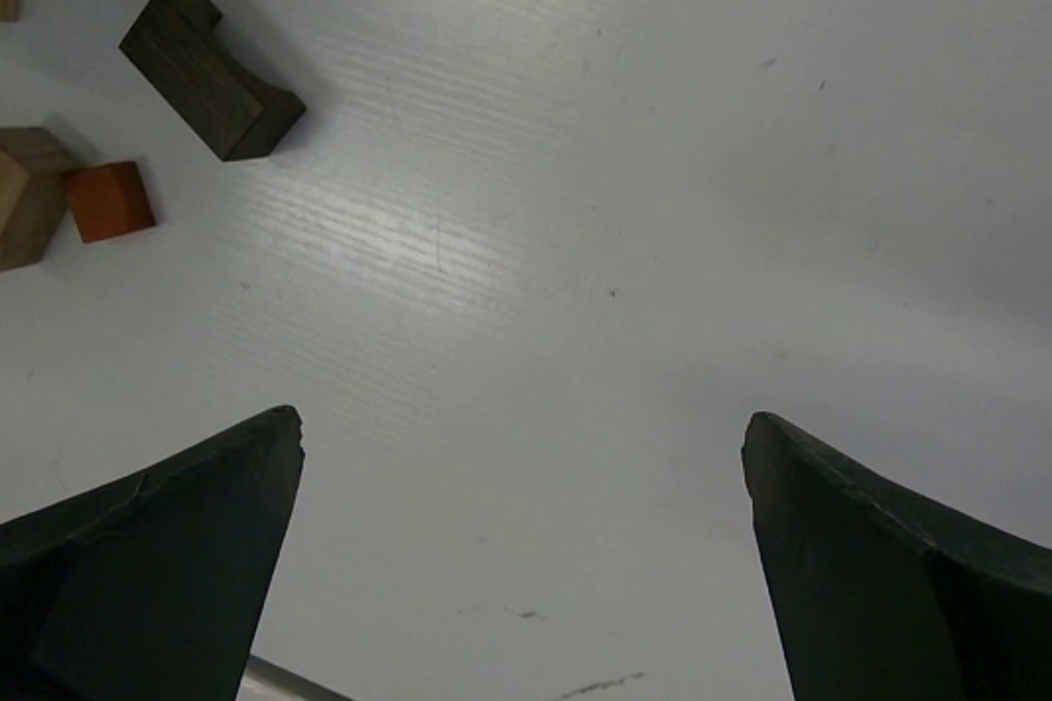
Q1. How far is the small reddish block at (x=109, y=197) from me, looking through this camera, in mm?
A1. 328 millimeters

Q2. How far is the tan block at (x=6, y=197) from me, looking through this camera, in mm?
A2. 322 millimeters

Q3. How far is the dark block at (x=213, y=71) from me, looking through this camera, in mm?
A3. 286 millimeters

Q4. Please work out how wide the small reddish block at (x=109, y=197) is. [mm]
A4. 34 millimeters

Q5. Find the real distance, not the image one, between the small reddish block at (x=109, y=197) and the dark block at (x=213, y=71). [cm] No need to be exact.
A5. 9 centimeters

